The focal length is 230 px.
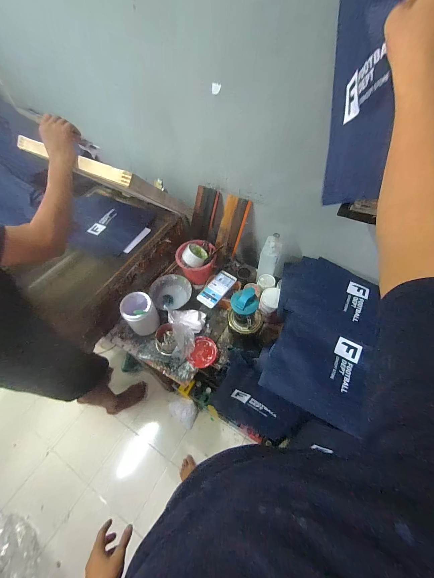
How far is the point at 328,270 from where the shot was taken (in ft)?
2.658

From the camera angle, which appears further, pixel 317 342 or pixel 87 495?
pixel 87 495

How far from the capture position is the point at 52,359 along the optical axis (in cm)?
100.4

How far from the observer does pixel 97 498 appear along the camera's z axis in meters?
1.268

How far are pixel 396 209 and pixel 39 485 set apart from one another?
185.8cm

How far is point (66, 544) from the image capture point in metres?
1.112

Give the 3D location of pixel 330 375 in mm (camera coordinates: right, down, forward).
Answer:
(293, 225, 599)

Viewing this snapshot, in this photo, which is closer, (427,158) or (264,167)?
(427,158)

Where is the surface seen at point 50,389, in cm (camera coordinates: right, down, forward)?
(-72.0, 43.6, 99.9)

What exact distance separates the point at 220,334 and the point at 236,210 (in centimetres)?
46.4

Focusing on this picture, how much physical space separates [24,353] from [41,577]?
1.011 m

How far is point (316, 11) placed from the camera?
464mm

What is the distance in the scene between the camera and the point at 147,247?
86.3cm

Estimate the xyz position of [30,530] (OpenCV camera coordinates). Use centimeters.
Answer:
(-87.8, 113.7, 109.0)

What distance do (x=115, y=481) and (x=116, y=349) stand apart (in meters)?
0.752

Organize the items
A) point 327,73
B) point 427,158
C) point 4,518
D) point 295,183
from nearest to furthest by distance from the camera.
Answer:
point 427,158 < point 327,73 < point 295,183 < point 4,518

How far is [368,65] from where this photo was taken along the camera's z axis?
335mm

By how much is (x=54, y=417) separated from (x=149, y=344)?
115.2 cm

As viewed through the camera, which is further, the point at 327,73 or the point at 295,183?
the point at 295,183

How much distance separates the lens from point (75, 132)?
2.080ft

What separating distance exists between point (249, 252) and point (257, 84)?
56.2 centimetres

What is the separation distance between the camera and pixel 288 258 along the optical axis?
2.850 ft

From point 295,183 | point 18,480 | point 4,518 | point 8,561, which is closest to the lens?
point 295,183
